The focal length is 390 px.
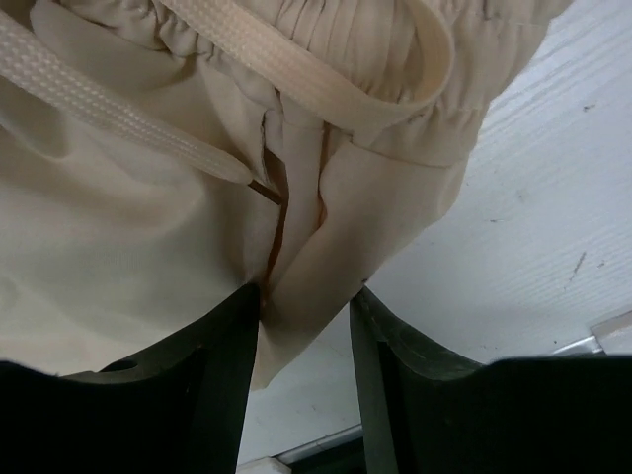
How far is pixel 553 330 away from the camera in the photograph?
0.178 m

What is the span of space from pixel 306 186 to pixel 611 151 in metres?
0.106

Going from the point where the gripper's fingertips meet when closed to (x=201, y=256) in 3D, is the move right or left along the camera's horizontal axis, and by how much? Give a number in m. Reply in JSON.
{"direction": "left", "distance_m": 0.035}

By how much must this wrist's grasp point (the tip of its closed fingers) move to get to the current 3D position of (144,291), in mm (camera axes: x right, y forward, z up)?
(-62, 2, -1)

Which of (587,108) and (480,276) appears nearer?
(587,108)

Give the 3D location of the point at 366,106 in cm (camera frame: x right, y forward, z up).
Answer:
(1.2, 9.2, 3.2)

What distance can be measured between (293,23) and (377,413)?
0.288 ft

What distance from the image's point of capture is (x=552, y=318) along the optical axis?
6.87 inches

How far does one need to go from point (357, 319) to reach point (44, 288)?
12.1 centimetres

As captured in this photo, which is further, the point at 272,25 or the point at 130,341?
the point at 130,341

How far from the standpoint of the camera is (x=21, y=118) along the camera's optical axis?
10.9cm

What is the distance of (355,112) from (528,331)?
14.4 cm

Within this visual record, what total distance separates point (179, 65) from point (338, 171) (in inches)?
2.06

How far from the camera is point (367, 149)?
0.334 ft

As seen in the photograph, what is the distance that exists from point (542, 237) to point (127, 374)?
0.489ft

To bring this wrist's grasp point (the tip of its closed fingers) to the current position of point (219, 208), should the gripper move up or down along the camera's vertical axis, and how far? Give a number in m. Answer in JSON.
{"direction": "up", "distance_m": 0.029}

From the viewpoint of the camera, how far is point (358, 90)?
9.1cm

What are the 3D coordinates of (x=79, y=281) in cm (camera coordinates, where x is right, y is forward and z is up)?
(-9.0, 14.6, -1.6)

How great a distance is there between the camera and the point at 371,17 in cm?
8.8

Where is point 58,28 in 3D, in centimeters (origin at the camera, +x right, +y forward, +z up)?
(-6.3, 9.4, 5.2)

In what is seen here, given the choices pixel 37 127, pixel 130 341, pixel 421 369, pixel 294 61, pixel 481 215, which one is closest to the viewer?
pixel 421 369

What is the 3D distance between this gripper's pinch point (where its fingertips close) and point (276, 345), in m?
0.024

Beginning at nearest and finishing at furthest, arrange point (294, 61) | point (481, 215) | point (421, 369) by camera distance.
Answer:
point (421, 369) < point (294, 61) < point (481, 215)

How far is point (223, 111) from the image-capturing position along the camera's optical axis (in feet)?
0.364

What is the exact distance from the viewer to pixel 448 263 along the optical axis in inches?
6.33

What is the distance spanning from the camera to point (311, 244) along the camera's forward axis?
0.120 m

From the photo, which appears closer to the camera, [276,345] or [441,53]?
[441,53]
